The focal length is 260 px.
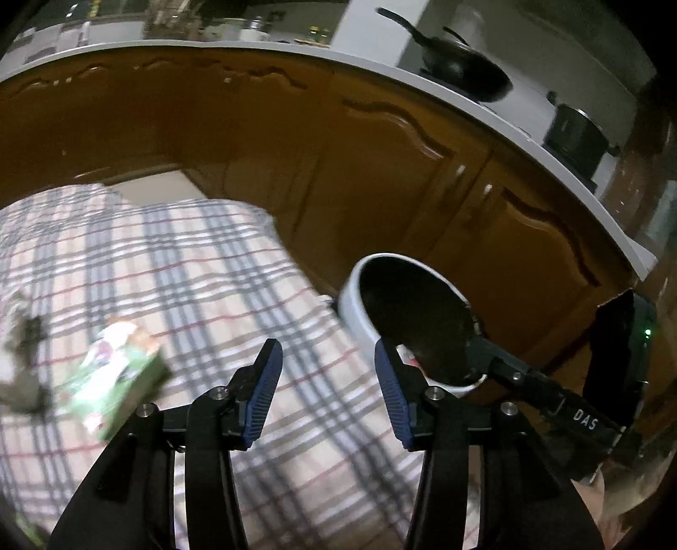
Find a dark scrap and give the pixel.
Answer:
(26, 364)

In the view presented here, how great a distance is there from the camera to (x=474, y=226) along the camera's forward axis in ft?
1.646

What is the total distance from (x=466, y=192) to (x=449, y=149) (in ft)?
0.331

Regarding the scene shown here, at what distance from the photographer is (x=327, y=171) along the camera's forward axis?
682 mm

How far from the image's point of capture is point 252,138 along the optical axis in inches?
31.87

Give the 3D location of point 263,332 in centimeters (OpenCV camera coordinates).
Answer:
(-5.4, 4.6, 21.9)

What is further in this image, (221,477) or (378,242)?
(378,242)

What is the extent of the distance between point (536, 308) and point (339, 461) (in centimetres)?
57.4

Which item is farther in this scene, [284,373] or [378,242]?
[378,242]

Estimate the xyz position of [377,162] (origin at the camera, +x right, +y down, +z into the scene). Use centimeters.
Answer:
(12.6, -28.4, 58.6)

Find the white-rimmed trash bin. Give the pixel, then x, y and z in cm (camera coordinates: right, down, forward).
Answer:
[358, 296], at (3.1, 1.7, 24.8)

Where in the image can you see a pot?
[576,136]

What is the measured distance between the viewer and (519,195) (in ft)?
1.352

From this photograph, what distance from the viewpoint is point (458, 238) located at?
0.535 m

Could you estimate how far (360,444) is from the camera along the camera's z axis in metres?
0.170

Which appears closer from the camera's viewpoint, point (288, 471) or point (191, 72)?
point (288, 471)

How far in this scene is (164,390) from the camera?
6.03 inches

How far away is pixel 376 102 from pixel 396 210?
277 mm

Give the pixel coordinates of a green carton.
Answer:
(114,385)

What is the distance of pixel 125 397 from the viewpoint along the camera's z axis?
0.115m

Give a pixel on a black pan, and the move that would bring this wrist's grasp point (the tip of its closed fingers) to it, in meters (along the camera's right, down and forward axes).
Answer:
(461,72), offset (0.400, -0.640, 0.378)

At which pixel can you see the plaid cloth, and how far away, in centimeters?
(191, 271), 23.8 centimeters

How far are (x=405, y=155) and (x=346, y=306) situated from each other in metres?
0.449
